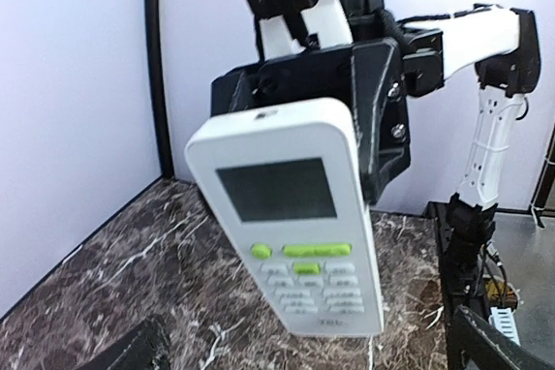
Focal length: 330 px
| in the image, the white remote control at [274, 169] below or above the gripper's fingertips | above |
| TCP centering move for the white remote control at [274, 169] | 1.1 centimetres left, then 4.2 centimetres up |
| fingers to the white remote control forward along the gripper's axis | 2.9 centimetres |
